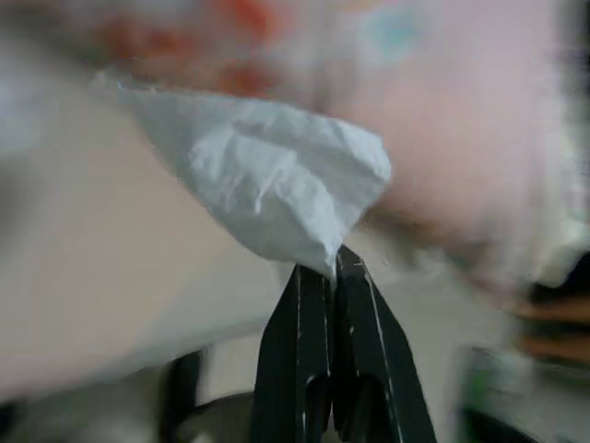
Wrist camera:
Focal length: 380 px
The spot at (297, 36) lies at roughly 225 millimeters from the camera.
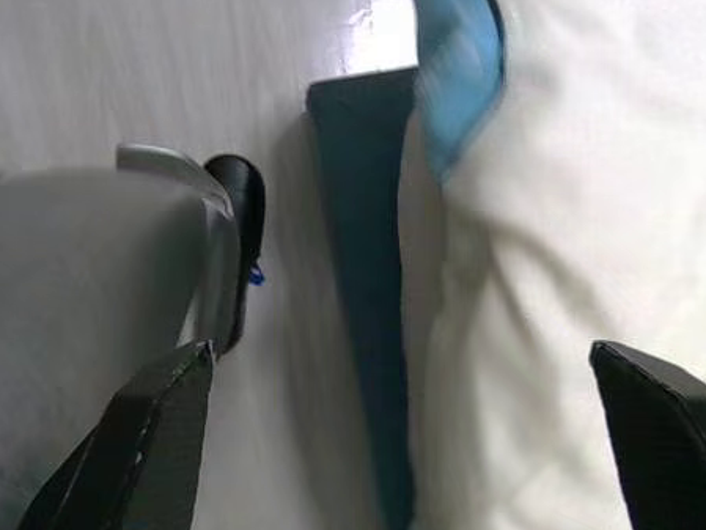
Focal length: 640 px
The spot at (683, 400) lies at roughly 86 millimeters from the camera.
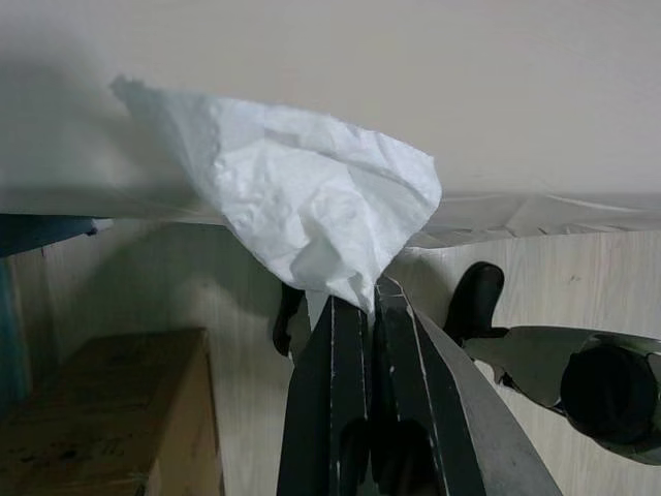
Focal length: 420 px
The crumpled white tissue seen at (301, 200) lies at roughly 85 millimeters from the camera.
